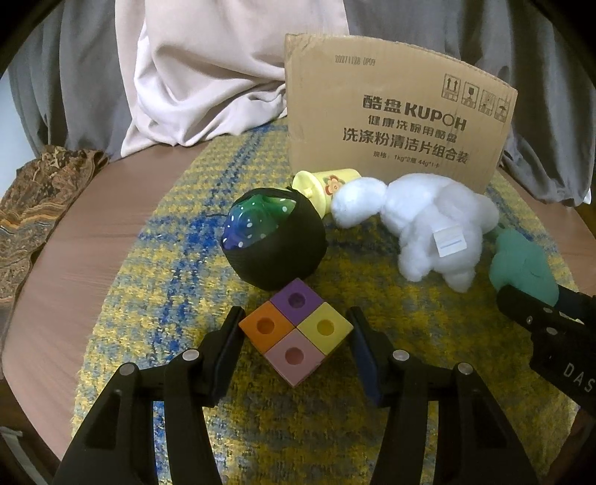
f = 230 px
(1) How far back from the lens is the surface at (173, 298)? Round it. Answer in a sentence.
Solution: In this image, the depth of the surface at (173, 298) is roughly 0.14 meters.
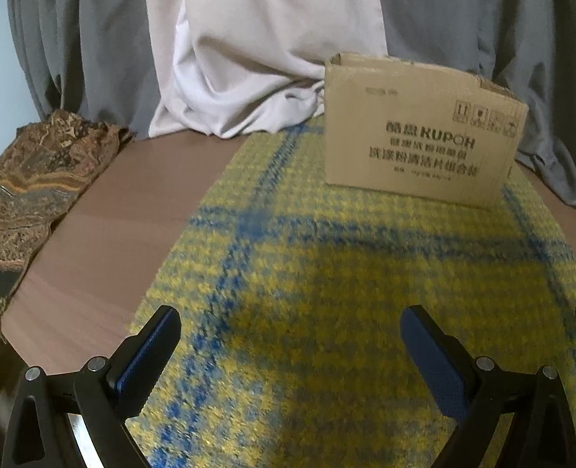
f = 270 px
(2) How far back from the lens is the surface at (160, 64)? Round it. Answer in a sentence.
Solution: In this image, the depth of the surface at (160, 64) is roughly 0.46 meters.
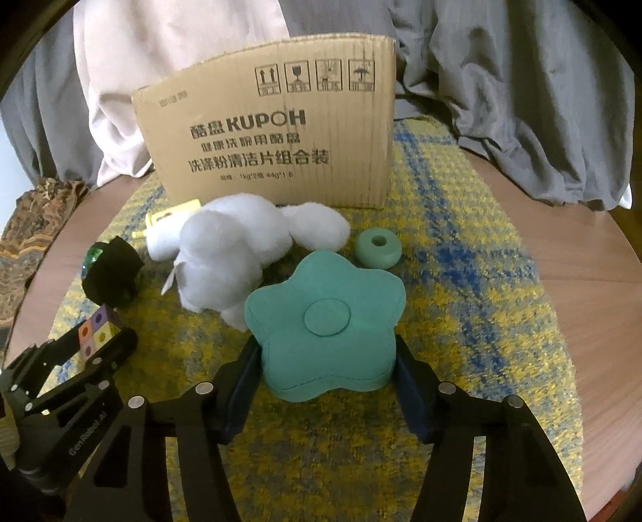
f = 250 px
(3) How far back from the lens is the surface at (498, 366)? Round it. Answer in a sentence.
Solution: In this image, the depth of the surface at (498, 366) is roughly 0.12 meters.
